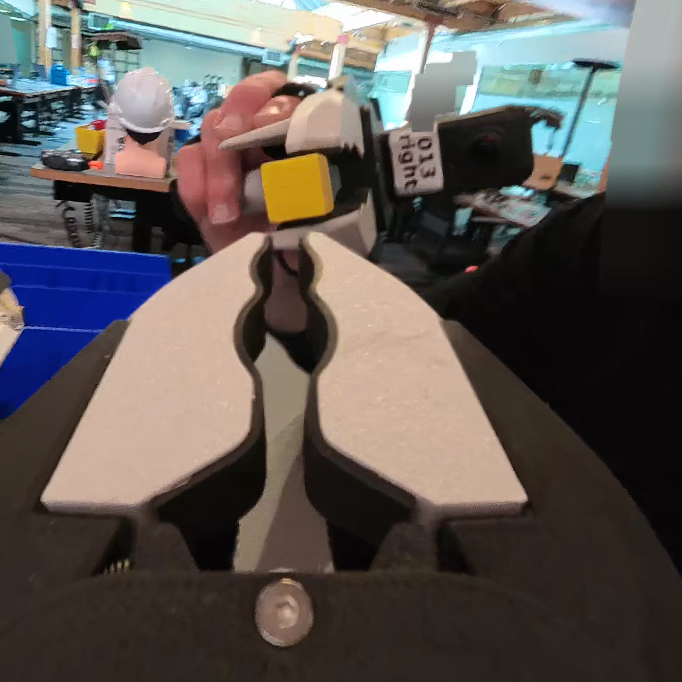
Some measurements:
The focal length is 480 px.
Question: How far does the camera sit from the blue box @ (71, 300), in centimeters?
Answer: It's about 57 centimeters away.

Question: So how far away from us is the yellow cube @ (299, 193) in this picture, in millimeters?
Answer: I'd estimate 156 millimeters.

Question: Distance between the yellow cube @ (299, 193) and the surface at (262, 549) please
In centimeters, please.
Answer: Roughly 30 centimeters.

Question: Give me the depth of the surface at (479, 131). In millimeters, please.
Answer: That's 263 millimeters.

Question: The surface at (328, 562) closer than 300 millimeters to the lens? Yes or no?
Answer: no

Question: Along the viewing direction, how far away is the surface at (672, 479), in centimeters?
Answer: It's about 37 centimeters away.

